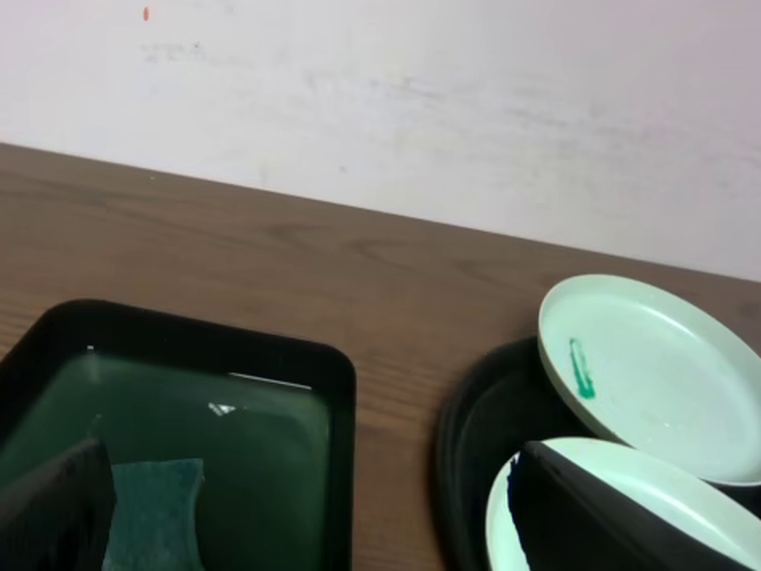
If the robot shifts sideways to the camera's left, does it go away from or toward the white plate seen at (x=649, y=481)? away from
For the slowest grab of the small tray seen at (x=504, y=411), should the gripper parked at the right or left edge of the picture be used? left
